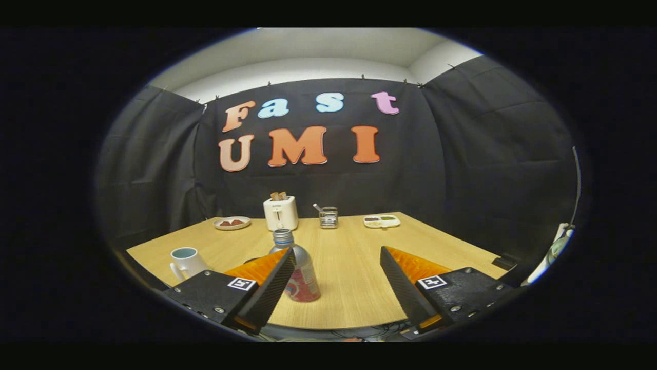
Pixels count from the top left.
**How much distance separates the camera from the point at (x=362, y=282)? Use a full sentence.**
The estimated depth of the point at (x=362, y=282) from the camera is 32.3 centimeters.

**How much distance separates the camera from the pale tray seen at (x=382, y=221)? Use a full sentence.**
The estimated depth of the pale tray seen at (x=382, y=221) from the camera is 78.6 centimeters.

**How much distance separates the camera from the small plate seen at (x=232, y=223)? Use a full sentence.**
The estimated depth of the small plate seen at (x=232, y=223) from the camera is 79.0 centimeters.

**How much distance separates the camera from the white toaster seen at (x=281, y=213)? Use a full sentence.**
The estimated depth of the white toaster seen at (x=281, y=213) from the camera is 72.4 centimeters.

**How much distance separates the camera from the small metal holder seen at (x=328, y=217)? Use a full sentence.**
The estimated depth of the small metal holder seen at (x=328, y=217) from the camera is 78.5 centimeters.

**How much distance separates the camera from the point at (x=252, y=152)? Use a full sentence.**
The estimated depth of the point at (x=252, y=152) from the camera is 103.8 centimeters.

